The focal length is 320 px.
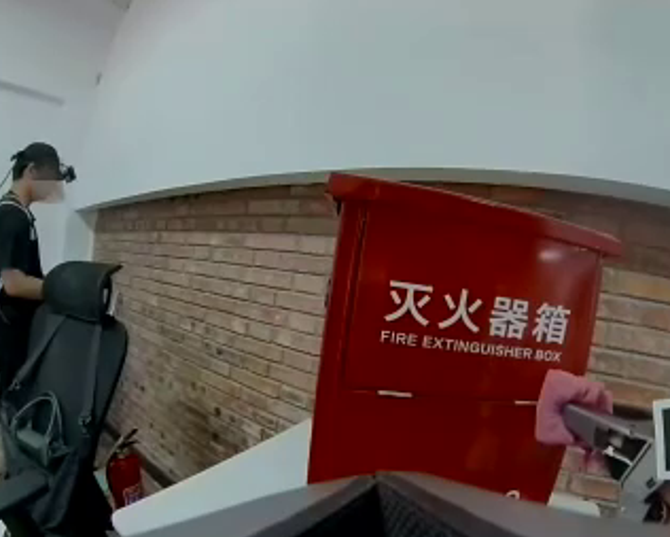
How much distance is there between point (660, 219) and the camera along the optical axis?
0.494 metres

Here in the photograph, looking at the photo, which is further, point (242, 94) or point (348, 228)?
point (242, 94)

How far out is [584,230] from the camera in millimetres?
308

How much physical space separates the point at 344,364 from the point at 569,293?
273mm

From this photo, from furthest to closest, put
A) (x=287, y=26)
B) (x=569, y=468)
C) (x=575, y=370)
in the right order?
(x=287, y=26) > (x=569, y=468) > (x=575, y=370)

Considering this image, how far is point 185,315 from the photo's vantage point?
1286 millimetres

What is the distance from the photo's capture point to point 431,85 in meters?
0.665

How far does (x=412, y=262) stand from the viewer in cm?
32.1

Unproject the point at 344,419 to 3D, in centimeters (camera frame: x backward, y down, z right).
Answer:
(-31.6, 16.0, 0.8)

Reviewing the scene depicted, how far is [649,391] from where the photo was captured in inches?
18.07

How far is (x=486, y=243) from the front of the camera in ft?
1.046

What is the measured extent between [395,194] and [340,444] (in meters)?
0.272

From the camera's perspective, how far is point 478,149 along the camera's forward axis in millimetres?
601

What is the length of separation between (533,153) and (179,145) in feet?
3.944

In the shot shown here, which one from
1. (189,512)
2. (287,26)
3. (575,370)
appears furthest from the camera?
(287,26)

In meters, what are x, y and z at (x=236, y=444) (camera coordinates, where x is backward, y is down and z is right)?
(-1.072, 0.647, -0.384)

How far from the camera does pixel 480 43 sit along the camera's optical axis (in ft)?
1.997

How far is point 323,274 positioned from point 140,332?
3.783 ft

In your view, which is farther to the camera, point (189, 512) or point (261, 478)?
point (261, 478)

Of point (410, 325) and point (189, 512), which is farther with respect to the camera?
point (189, 512)

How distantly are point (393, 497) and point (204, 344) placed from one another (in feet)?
4.126

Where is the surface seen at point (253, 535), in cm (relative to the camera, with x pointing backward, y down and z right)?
(-6.2, 6.4, -2.2)

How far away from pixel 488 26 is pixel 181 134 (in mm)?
1102
